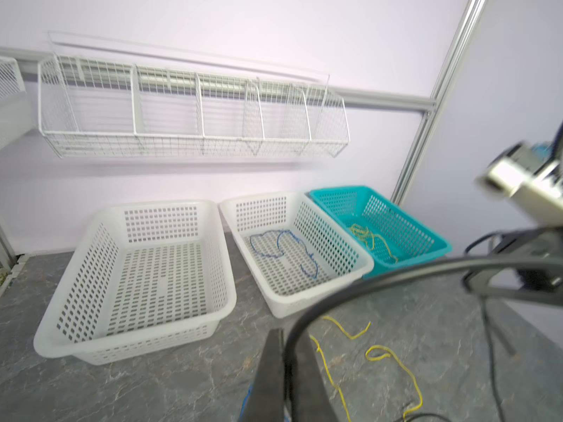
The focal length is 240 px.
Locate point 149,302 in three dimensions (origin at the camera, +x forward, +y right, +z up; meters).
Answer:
(0.484, -0.268, -0.173)

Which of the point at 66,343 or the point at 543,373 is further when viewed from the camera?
the point at 543,373

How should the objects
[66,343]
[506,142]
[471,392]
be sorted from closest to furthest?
[66,343] < [471,392] < [506,142]

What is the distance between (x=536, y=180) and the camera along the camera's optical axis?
0.738 feet

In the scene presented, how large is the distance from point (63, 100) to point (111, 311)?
1.274 feet

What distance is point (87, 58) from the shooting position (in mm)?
426

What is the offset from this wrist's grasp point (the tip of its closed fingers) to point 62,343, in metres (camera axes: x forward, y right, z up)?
(0.244, -0.309, -0.125)

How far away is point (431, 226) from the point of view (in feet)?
2.807

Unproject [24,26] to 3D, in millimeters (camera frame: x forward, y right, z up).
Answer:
(393, -427, 285)

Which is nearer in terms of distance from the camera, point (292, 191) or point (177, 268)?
point (177, 268)

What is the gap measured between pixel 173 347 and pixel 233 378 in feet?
0.391

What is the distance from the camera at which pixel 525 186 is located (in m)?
0.230

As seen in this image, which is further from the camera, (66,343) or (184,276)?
(184,276)

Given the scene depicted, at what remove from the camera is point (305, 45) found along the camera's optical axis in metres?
0.564

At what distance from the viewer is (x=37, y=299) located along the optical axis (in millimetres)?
466

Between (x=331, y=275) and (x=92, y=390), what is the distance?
1.611 feet

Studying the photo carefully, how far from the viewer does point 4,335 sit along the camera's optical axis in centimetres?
40.8

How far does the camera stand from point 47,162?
502 millimetres

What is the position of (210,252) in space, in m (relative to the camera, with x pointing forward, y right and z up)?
(0.565, -0.167, -0.092)

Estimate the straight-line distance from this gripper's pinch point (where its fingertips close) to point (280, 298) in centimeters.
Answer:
33.3

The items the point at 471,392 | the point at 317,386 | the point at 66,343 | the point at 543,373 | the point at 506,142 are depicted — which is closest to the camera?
the point at 317,386

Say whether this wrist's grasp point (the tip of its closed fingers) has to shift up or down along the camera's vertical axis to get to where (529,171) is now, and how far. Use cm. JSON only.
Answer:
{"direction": "up", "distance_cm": 8.5}

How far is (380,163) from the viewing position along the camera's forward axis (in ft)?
2.857

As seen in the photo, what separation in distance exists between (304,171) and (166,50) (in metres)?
0.459

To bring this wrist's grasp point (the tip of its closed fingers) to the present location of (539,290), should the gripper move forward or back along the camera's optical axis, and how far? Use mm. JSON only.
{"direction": "forward", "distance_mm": 130}

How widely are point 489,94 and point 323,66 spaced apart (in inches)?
19.44
